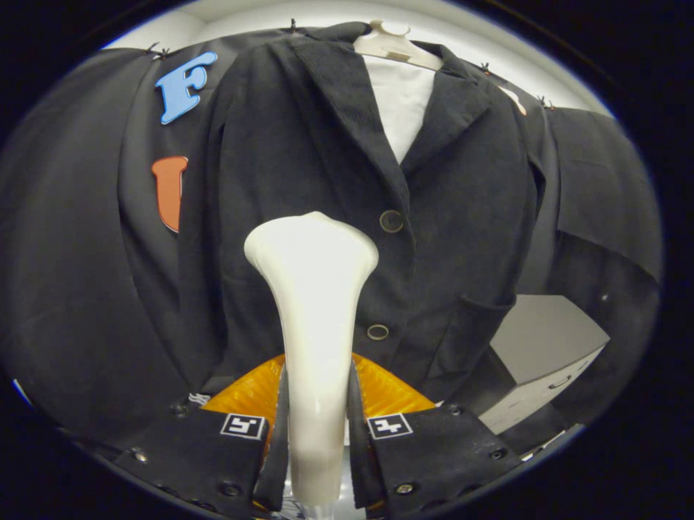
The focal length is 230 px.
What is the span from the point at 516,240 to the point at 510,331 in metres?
0.23

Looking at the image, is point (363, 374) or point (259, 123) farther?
point (259, 123)

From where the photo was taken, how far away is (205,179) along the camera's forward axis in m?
0.19

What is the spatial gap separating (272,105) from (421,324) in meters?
0.30

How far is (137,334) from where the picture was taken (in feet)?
1.84

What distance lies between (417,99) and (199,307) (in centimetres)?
34.4

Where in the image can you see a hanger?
(391, 45)

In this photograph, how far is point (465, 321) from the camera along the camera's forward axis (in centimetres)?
24.2

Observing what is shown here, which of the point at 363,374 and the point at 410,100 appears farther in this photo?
the point at 410,100

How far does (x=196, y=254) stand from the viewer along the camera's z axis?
8.04 inches

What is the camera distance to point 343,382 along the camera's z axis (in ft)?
0.34

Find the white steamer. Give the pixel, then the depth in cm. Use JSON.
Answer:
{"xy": [312, 304], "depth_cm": 11.8}

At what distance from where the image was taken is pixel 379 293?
0.711ft

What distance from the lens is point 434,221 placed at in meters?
0.21

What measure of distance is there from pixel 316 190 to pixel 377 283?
0.11 metres

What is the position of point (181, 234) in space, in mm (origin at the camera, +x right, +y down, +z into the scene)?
(-177, -33, 202)

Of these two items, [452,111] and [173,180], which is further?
[173,180]

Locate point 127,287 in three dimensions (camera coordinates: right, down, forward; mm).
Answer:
(-801, 114, 558)

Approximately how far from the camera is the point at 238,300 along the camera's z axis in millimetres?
203

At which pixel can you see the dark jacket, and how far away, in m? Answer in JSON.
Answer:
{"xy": [316, 144], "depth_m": 0.178}
